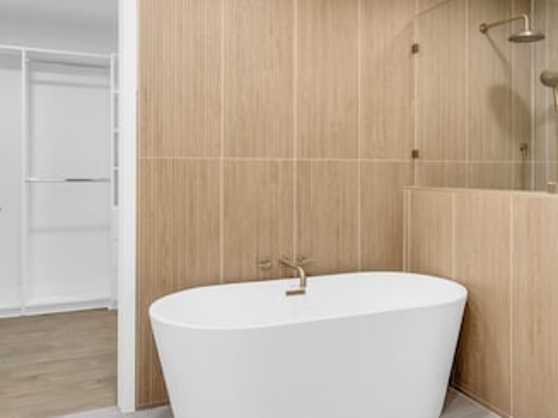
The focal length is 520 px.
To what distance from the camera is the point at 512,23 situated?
8.97 feet

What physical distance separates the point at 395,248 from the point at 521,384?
42.5 inches

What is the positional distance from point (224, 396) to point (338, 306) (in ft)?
3.18

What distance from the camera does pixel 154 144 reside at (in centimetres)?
268

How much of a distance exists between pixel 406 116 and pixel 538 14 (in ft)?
3.10

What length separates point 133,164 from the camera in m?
2.66

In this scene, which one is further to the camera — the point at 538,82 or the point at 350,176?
the point at 350,176

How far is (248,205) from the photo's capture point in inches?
113

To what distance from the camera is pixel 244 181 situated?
9.36ft

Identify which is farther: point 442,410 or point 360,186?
point 360,186

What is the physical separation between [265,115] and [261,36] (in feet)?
1.41

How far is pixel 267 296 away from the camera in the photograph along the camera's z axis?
277cm

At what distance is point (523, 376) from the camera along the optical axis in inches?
92.6

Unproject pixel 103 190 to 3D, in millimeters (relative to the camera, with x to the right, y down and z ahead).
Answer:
(-1538, -183, 4833)

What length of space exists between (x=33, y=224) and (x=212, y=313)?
8.86 feet

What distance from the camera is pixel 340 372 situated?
2.19 meters

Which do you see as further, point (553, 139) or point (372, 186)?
point (372, 186)

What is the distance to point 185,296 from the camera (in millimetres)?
2600

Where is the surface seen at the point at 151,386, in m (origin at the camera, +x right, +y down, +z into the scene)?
(-0.62, 0.88, 2.78)

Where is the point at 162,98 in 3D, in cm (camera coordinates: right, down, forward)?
(-58, -57, 268)

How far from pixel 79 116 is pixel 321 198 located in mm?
2734
